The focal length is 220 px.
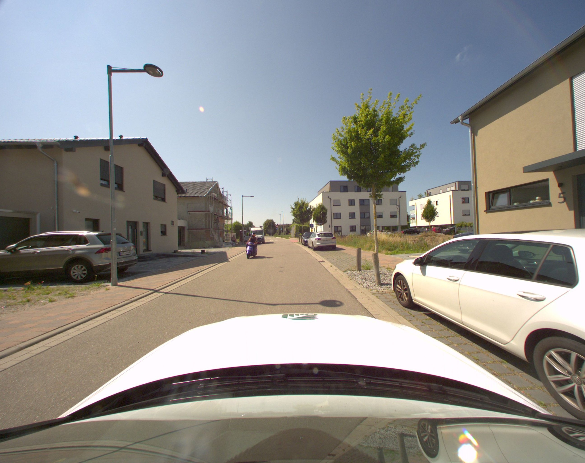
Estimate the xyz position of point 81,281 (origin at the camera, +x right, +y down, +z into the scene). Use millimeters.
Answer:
(-6862, 1612, 6994)

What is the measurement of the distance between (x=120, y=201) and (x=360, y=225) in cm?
4291

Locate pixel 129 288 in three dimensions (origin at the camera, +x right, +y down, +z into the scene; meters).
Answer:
(-4.60, 1.59, 6.02)

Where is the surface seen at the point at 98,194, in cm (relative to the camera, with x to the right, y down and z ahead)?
(-1009, -180, 1114)

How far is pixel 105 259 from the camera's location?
718 cm

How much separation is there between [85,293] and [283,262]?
7.33 meters

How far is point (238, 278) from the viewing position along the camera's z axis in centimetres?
738

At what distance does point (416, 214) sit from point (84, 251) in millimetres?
70683

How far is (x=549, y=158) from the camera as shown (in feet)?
22.2

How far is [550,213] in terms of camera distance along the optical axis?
6804 millimetres

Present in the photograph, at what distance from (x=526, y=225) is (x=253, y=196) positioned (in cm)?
2588

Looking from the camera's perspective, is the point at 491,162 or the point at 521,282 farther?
the point at 491,162

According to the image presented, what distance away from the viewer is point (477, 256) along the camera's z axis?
108 inches

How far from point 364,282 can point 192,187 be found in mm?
27821

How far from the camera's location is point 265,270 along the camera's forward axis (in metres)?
8.97

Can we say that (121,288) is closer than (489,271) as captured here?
No

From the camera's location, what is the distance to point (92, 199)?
10.8 meters

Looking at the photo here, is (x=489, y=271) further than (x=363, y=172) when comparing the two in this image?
No

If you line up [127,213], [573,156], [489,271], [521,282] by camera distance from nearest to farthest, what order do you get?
[521,282]
[489,271]
[573,156]
[127,213]

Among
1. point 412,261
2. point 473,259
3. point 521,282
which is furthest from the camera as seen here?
point 412,261

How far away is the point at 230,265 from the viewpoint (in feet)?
34.3

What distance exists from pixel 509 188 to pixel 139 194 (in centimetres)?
1920

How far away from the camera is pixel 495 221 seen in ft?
28.4
